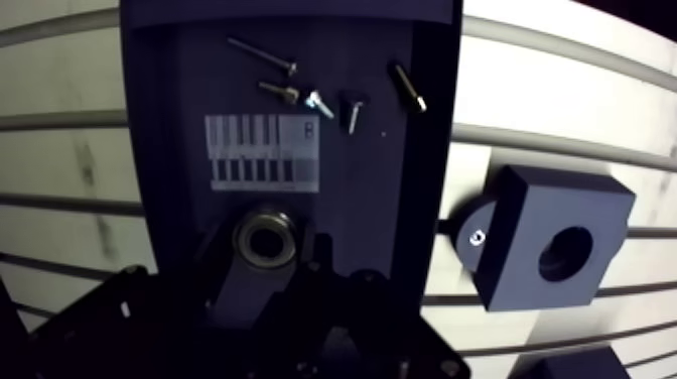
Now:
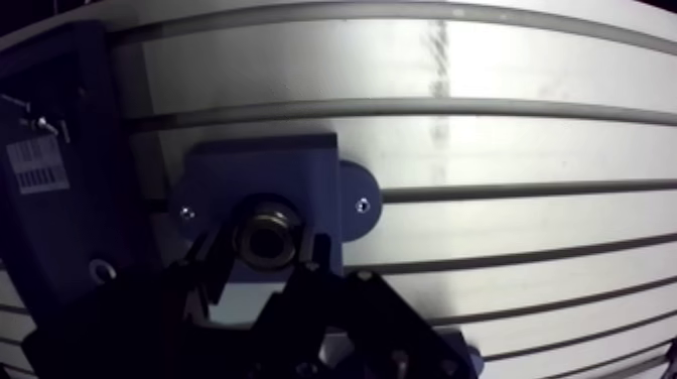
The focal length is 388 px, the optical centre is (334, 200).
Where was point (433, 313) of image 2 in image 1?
[603, 330]
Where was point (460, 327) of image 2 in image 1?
[611, 342]
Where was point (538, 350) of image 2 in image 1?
[644, 362]
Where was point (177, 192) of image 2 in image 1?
[476, 213]
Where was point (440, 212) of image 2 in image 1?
[643, 247]
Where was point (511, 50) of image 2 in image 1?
out of view
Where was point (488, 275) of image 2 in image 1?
[646, 299]
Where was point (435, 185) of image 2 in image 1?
[648, 226]
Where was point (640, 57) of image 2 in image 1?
out of view
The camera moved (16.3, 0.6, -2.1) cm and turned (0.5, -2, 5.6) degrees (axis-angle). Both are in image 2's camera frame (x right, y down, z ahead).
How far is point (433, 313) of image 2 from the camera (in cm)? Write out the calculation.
Match in image 1: (603, 330)
Lens distortion: too large to triangulate
Depth by eye: about 25.2 cm
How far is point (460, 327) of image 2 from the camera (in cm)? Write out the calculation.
Match in image 1: (611, 342)
Lens distortion: too large to triangulate
Depth by eye: about 25.9 cm
